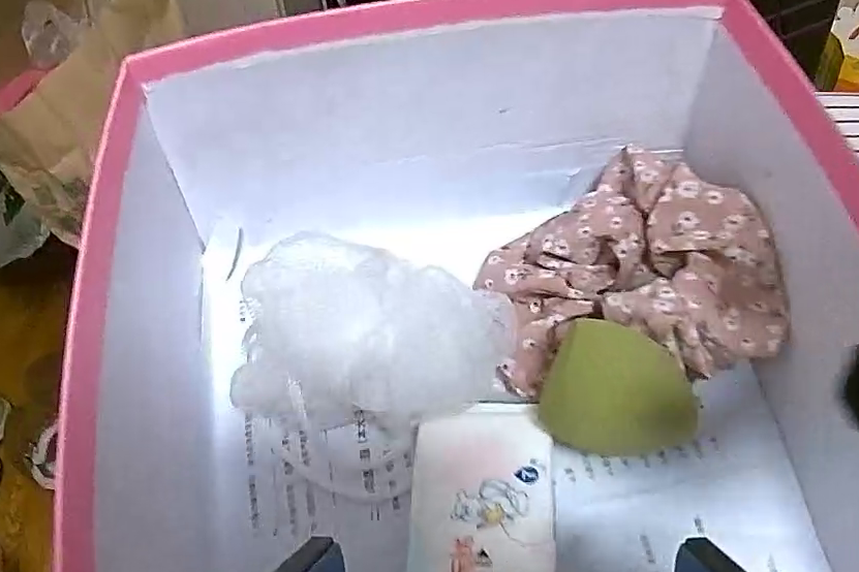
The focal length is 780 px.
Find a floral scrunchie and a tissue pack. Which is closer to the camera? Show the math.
Floral scrunchie: at (660, 253), depth ≈ 25.5 cm
Tissue pack: at (484, 542), depth ≈ 22.3 cm
Comparison: 22.3 < 25.5
Closer: tissue pack
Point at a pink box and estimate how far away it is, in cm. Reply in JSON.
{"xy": [106, 232], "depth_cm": 18.4}
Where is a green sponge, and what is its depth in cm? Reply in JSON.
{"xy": [618, 392], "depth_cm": 22.6}
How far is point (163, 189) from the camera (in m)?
0.239
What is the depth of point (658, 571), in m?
0.240
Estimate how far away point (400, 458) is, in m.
0.261
